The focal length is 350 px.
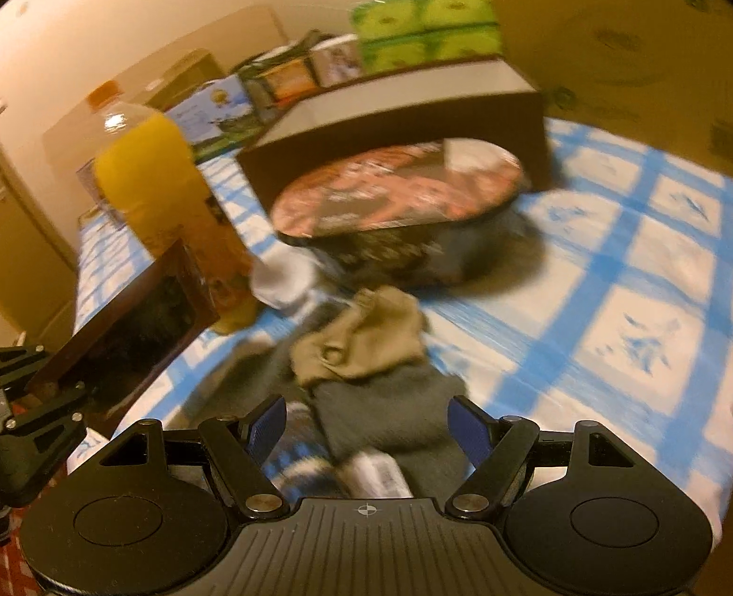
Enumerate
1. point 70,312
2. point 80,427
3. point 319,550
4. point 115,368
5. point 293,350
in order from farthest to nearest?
1. point 70,312
2. point 293,350
3. point 115,368
4. point 80,427
5. point 319,550

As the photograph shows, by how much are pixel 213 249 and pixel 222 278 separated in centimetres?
3.0

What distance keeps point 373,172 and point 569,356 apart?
21.1 cm

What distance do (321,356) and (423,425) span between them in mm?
90

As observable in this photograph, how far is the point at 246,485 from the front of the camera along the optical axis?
60 mm

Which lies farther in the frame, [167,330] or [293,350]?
[293,350]

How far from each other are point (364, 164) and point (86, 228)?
4.410 ft

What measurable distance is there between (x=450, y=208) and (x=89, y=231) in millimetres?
1323

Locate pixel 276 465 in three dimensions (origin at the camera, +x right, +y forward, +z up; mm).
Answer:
(-52, 182, -95)

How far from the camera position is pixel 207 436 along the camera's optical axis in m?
0.079

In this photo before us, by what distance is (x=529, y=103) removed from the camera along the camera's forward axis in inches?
10.54

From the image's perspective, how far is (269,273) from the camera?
0.371 meters

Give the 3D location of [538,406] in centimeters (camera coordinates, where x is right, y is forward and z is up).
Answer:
(10.9, 19.7, -6.7)

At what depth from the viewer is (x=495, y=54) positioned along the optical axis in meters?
0.411

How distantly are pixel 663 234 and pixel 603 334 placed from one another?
0.148 meters

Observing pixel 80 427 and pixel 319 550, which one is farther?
pixel 80 427

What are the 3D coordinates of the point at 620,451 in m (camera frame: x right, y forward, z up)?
(0.063, 0.064, -0.037)

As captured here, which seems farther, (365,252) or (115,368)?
(365,252)

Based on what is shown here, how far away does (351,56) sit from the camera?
1.924ft

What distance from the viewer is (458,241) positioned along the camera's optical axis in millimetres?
241

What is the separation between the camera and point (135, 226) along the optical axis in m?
0.258

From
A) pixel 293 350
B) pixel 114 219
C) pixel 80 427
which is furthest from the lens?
pixel 114 219

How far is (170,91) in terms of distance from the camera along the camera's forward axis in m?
1.150
